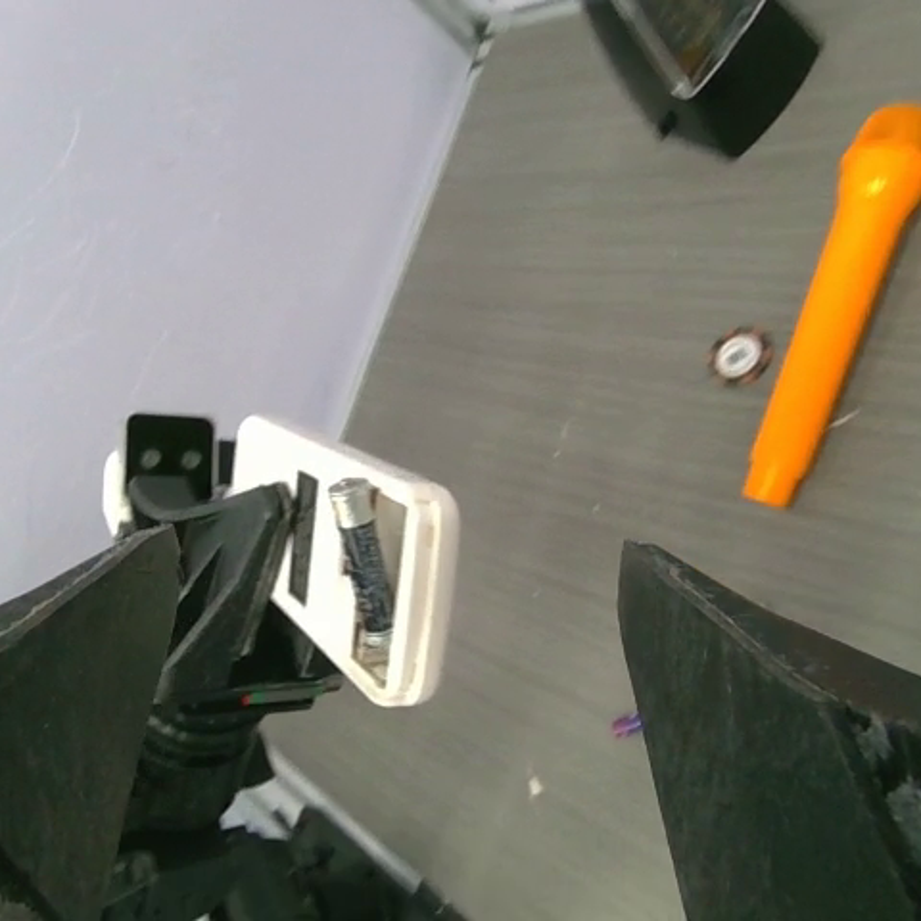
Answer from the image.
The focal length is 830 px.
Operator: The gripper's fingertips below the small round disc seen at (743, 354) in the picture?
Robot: yes
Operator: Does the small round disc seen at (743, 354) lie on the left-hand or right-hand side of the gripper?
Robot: right
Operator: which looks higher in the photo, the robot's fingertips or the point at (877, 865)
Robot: the robot's fingertips
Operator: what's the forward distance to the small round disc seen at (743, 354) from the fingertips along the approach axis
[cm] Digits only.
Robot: 30.5
